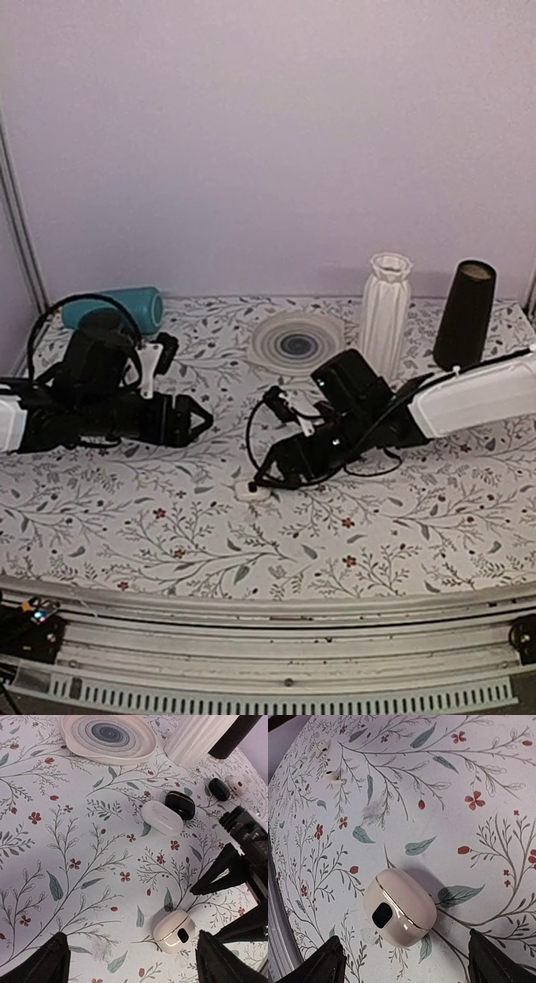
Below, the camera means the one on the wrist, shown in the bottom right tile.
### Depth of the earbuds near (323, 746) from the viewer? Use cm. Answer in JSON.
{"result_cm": 26.4}

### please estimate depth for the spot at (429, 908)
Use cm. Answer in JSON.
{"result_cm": 11.2}

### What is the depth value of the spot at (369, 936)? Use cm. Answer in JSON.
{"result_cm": 15.1}

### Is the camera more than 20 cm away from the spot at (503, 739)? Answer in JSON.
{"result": false}

